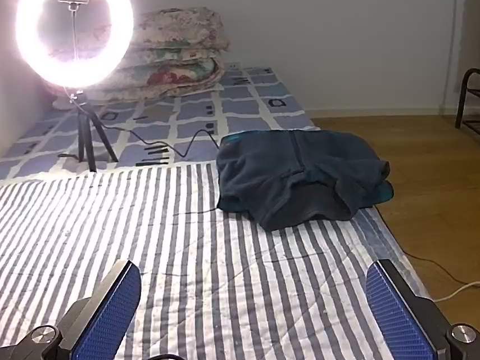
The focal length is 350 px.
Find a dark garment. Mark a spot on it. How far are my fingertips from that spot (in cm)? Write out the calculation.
Where the fingertips would meet: at (252, 263), depth ~ 12.9 cm
Dark garment: at (298, 182), depth ~ 57.6 cm
Forward = object depth - fingertip depth = 57.6 - 12.9 = 44.7 cm
Right of the fingertips ~ 8.2 cm
Down from the fingertips ~ -1.1 cm
Distance = sqrt(forward**2 + right**2 + down**2) = sqrt(44.7**2 + 8.2**2 + (-1.1)**2) = 45.5 cm
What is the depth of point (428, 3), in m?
2.015
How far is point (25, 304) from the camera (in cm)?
38.4
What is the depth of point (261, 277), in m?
0.463
